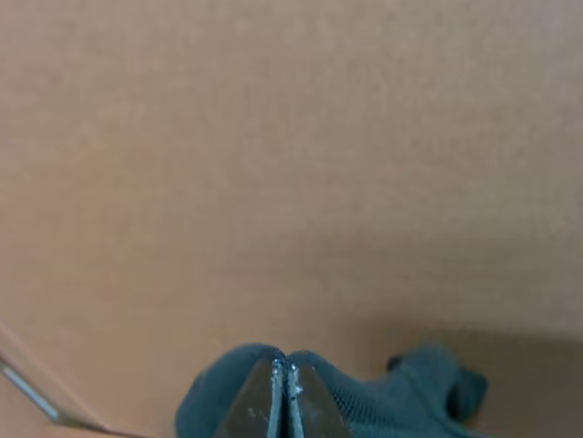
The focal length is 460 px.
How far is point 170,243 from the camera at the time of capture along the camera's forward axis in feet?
1.16

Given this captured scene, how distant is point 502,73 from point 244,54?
5.04 inches

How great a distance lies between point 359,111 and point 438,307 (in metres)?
0.17

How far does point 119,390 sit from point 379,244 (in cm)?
42.1

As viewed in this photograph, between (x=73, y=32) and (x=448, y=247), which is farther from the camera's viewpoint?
(x=448, y=247)

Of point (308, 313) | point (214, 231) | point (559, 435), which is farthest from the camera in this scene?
point (559, 435)

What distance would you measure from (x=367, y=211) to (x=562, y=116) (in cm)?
11.6

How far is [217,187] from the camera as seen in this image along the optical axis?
0.997ft

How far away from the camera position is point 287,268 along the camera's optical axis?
34.2 cm

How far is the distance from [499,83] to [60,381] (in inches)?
24.05

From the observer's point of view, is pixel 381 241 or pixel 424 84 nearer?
pixel 424 84

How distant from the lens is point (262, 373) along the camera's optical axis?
0.277ft

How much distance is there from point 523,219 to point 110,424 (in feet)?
2.07

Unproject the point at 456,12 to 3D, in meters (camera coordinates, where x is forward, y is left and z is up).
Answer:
(0.207, -0.074, 0.093)

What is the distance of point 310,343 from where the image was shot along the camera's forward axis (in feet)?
1.31

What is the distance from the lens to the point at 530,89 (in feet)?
0.73

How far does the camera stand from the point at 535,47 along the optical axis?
210 millimetres

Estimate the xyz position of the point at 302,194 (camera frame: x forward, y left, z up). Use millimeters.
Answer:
(292, -7, 15)

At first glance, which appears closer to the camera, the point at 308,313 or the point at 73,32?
the point at 73,32

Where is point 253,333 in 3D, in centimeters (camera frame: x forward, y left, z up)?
(40.9, 3.4, -10.1)

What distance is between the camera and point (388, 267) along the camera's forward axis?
0.32 meters

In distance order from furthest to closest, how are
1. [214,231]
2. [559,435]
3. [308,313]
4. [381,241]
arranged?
[559,435] → [308,313] → [214,231] → [381,241]

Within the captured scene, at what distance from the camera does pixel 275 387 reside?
0.08 m
